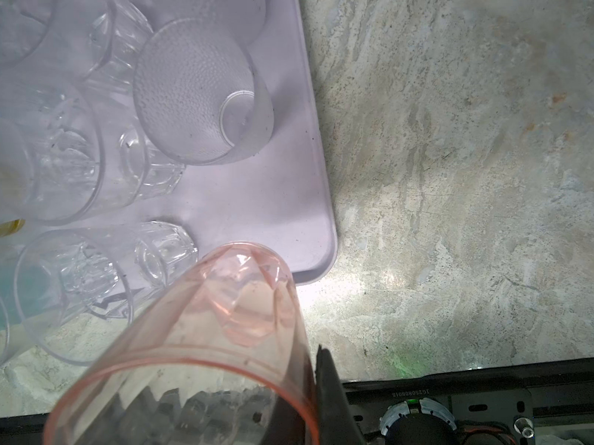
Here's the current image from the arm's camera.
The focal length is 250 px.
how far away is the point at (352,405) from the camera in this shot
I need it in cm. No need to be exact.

Approx. 24 centimeters

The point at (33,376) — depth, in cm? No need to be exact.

Approx. 30 centimeters

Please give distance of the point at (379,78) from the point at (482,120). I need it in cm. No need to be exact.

Approx. 9 centimeters

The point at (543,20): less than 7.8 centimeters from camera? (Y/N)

N

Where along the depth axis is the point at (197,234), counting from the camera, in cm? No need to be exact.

Approx. 24 centimeters

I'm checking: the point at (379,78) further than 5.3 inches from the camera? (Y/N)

Y

